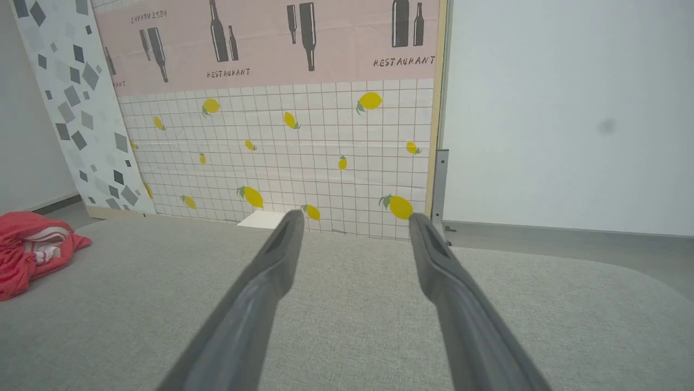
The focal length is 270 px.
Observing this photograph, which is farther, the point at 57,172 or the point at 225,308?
the point at 57,172

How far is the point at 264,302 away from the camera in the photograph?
0.233ft

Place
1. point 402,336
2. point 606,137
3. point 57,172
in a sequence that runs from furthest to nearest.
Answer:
point 57,172 > point 606,137 > point 402,336

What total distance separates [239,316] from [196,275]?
0.354m

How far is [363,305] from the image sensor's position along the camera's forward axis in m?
0.298

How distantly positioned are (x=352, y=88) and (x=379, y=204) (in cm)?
40.0

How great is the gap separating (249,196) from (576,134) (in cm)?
121.8

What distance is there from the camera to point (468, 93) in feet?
3.024

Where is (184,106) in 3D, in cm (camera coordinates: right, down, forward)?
(-62.6, -34.1, 102.8)

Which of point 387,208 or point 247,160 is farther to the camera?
point 247,160

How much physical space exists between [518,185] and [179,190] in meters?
1.420

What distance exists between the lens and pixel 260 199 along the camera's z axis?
3.603 feet

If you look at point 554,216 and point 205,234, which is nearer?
point 205,234

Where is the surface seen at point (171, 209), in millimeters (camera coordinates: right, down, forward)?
(-832, 74, 1272)

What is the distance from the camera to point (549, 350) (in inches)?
9.29

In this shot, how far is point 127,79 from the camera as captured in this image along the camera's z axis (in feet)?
3.452

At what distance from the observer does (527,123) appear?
2.969ft

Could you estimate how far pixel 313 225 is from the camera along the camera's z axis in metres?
1.071

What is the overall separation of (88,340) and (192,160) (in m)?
0.977

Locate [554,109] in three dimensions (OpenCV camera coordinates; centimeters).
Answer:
(70.0, -28.3, 86.8)

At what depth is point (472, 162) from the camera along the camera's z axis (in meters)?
1.002

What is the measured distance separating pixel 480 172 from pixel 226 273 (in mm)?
956

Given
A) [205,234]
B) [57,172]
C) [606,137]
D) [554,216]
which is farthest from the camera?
[57,172]
